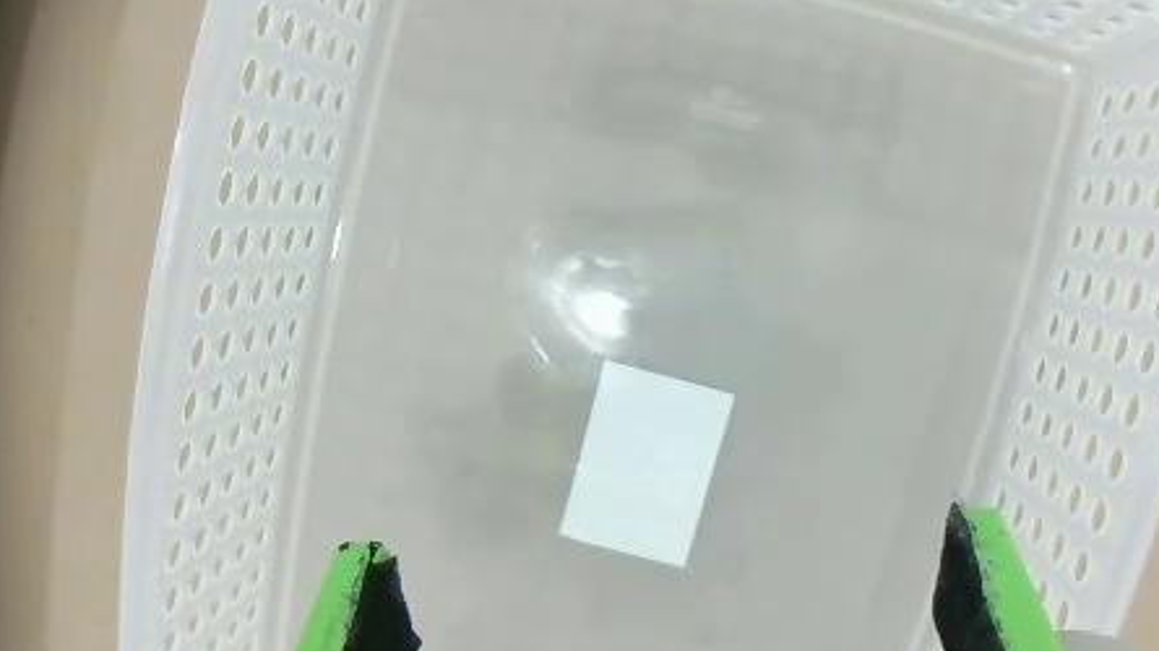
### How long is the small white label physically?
It comes to about 51 millimetres.

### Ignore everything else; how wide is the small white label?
Around 36 millimetres, I'd say.

